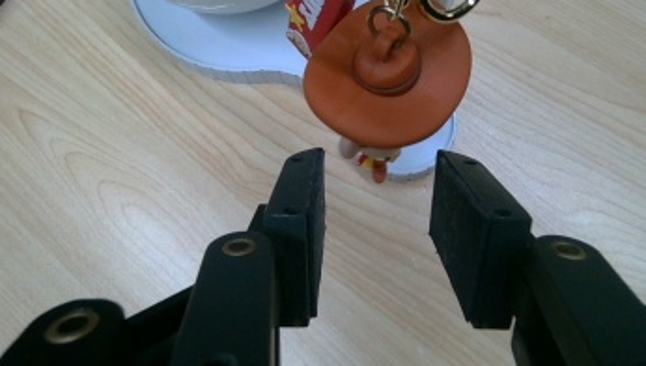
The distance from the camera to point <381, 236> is 22 cm.
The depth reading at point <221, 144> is 24 cm.
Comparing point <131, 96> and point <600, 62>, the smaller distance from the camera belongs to point <600, 62>.
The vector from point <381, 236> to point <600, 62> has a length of 16 cm.
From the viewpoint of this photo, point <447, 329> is 20 cm away.
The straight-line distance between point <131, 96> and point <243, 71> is 8 cm.
